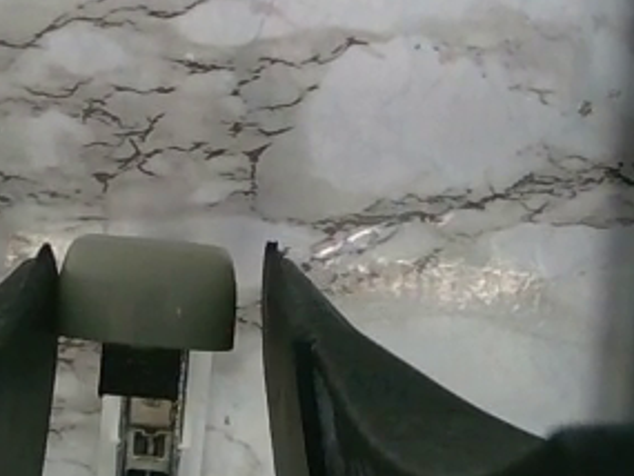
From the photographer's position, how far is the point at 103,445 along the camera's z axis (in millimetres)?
259

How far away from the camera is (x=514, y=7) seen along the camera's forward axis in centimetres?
23.1

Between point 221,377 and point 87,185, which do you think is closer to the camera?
point 87,185

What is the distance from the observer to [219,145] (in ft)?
0.769

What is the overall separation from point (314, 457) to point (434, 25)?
167mm

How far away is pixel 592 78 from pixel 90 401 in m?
0.166

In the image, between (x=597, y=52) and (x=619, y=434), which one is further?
(x=597, y=52)

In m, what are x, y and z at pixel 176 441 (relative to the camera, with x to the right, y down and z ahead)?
(-0.036, 0.052, 0.226)

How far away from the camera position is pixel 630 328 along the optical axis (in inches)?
10.37

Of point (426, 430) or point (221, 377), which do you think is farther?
point (221, 377)

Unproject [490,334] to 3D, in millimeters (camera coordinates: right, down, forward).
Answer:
(48, 27, 260)

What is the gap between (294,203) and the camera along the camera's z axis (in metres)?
0.242

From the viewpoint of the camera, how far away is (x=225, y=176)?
23.7 cm

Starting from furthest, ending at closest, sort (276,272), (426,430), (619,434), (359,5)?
1. (359,5)
2. (276,272)
3. (426,430)
4. (619,434)

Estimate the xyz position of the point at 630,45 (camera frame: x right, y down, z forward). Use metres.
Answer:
(0.081, -0.051, 0.238)

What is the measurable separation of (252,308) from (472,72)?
88 millimetres

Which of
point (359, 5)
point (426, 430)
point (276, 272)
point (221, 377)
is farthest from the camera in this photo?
point (221, 377)

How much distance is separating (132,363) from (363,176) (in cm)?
11.1

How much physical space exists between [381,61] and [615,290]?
0.307 ft

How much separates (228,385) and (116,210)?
0.061 m

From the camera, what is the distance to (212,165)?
0.775ft

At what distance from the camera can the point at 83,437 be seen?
0.846 ft

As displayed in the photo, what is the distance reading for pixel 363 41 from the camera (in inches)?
9.05
